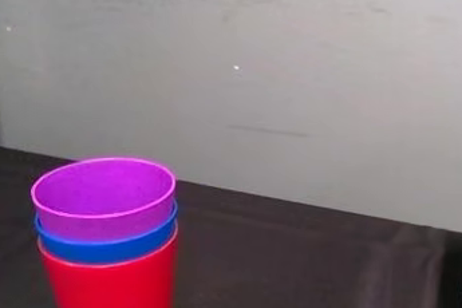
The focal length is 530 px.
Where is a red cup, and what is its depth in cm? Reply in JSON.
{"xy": [113, 304], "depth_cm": 23.1}
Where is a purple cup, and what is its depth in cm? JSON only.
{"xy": [117, 197], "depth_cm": 27.3}
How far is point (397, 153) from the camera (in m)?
0.721
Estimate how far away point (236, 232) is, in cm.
41.5
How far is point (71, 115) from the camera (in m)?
0.880
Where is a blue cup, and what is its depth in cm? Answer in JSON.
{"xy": [117, 251], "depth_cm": 22.0}
